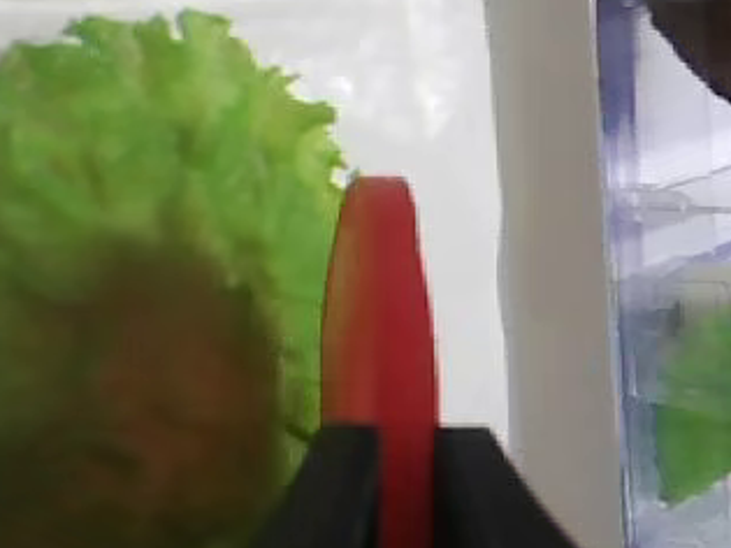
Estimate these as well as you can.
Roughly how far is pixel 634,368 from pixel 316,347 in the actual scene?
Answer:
157 millimeters
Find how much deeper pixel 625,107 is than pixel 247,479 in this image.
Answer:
126 millimeters
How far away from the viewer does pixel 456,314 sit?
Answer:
267 millimeters
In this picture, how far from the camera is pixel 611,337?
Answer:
278 millimeters
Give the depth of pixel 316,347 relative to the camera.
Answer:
207 millimeters
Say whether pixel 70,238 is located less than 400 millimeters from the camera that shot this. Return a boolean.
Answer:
true
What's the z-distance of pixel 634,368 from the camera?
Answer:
336 millimeters
